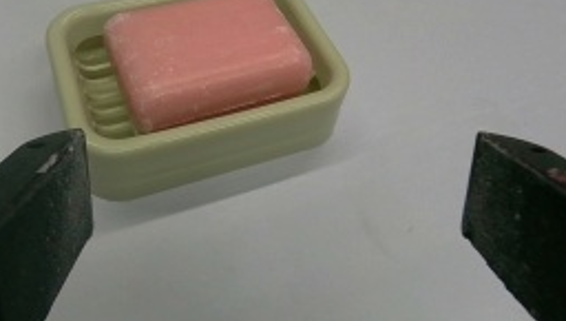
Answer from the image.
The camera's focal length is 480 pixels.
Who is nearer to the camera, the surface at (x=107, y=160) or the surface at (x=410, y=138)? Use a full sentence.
Of the surface at (x=107, y=160) and the surface at (x=410, y=138), the one in front from the camera's view is the surface at (x=107, y=160).
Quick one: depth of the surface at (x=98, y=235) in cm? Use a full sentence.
The range from the camera to the surface at (x=98, y=235) is 18.5 centimetres.
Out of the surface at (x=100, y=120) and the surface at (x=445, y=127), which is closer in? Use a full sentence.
In this photo, of the surface at (x=100, y=120) and the surface at (x=445, y=127), the one closer to the camera is the surface at (x=100, y=120).
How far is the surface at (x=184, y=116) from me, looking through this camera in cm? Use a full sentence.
The surface at (x=184, y=116) sits 18.2 centimetres from the camera.
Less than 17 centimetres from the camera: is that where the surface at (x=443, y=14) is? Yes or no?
no
